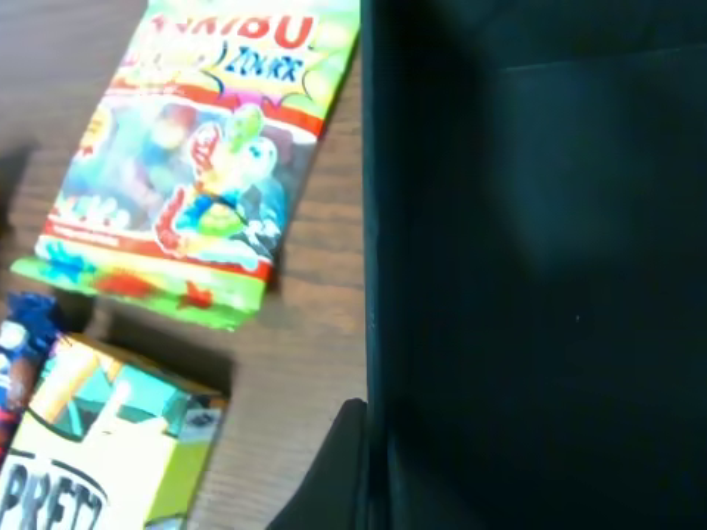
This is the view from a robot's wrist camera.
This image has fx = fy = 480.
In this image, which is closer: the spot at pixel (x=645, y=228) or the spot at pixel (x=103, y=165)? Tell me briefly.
It's the spot at pixel (x=645, y=228).

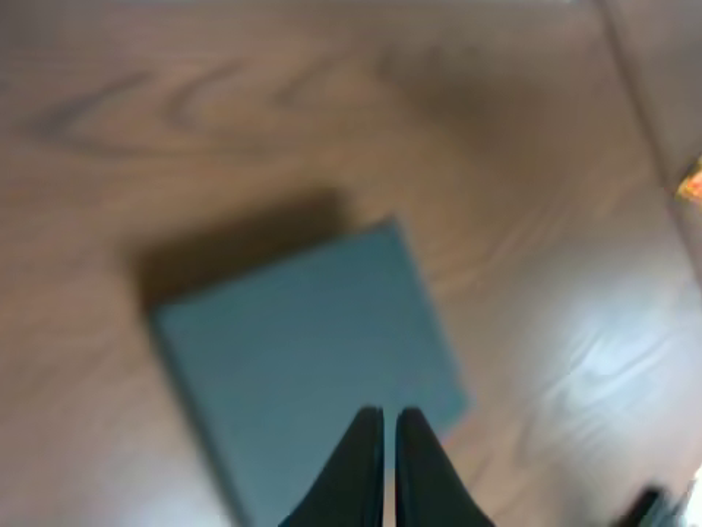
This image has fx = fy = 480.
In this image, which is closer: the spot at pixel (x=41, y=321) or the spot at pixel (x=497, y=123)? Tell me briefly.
It's the spot at pixel (x=41, y=321).

